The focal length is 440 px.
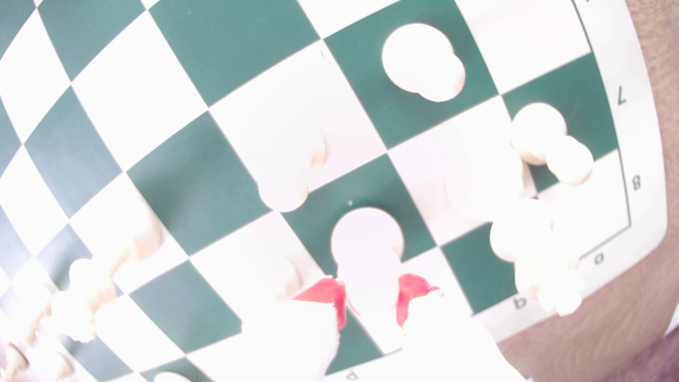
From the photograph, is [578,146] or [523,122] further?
[523,122]

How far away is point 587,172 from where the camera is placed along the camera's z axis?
0.10 metres

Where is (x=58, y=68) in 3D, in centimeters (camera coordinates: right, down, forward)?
(-9.9, -4.4, 10.4)

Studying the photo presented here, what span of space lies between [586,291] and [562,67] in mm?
95

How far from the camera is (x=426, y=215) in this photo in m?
0.13

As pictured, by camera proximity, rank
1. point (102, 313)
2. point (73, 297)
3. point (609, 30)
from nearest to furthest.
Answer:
point (73, 297) < point (609, 30) < point (102, 313)

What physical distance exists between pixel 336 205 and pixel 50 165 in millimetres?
106

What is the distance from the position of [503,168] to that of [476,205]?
1.4cm

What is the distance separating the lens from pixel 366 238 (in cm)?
12.5

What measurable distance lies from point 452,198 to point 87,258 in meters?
0.14

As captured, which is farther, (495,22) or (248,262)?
(248,262)

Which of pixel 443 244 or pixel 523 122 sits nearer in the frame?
pixel 523 122

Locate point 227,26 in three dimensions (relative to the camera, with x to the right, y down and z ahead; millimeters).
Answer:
(-35, -47, 106)

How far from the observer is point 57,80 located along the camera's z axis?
0.10 m

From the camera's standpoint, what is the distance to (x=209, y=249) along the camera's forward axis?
136mm

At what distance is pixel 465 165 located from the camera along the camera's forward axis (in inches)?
5.00

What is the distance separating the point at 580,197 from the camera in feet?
0.44

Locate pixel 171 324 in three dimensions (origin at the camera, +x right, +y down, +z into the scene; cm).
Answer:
(-7.3, 4.9, 15.1)

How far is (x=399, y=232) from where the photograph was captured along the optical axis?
0.423ft

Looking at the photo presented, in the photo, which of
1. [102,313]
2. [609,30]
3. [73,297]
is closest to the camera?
[73,297]

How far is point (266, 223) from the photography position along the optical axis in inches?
5.23

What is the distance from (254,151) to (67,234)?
8.6 cm

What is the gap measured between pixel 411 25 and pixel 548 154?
5.0 cm
